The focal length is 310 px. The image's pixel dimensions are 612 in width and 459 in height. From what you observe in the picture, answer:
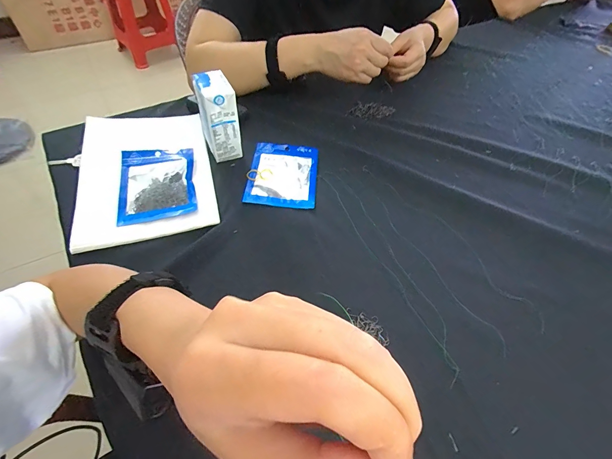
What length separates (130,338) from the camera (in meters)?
0.209

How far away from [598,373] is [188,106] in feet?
2.137

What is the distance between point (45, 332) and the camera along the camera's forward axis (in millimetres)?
239

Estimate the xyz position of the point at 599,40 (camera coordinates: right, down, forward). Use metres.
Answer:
(0.769, -0.496, 0.827)

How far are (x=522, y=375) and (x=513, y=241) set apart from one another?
170 mm

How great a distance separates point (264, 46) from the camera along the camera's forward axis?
0.519 metres

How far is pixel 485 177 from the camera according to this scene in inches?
18.97

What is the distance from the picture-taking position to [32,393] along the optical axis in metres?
0.243

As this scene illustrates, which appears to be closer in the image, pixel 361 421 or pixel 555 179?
pixel 361 421

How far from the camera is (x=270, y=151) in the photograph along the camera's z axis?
1.615ft

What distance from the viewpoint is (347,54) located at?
0.490 meters

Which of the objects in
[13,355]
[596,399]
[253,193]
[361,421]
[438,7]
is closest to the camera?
[361,421]

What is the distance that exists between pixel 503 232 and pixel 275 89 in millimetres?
432

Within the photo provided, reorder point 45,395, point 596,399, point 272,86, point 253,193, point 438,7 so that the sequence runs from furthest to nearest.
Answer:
point 438,7 → point 272,86 → point 253,193 → point 596,399 → point 45,395

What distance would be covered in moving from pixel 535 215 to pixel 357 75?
34.0cm

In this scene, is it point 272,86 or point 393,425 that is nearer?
point 393,425

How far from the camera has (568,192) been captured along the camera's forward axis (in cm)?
47.6

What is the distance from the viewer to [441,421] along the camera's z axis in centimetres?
28.0

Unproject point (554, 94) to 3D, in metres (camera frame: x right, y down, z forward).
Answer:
(0.512, -0.278, 0.649)

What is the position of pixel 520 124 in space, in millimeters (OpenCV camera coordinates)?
(397, -195, 583)

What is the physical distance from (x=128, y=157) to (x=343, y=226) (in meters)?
0.317

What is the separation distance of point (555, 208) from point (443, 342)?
0.298 metres

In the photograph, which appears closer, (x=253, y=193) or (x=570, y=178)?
(x=253, y=193)
